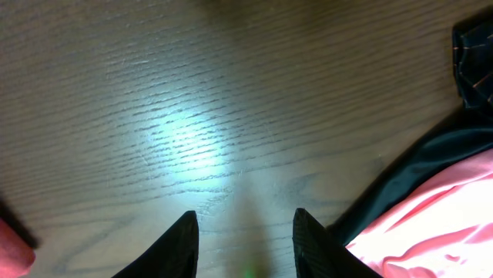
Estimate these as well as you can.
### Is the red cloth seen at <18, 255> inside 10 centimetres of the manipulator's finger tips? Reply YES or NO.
NO

